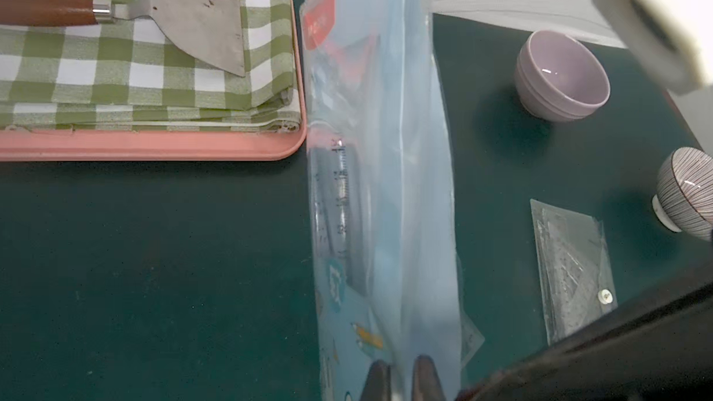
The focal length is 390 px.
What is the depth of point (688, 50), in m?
0.065
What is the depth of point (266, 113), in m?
0.344
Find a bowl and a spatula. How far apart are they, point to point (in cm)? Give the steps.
Bowl: at (554, 62), depth ≈ 49.0 cm
Spatula: at (194, 11), depth ≈ 35.1 cm
Offset across the image ≈ 38.0 cm
Depth offset = 49.0 - 35.1 = 13.9 cm
Distance = √(offset across the image² + depth offset²) = √(38.0² + 13.9²) = 40.5 cm
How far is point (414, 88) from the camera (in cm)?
10.0
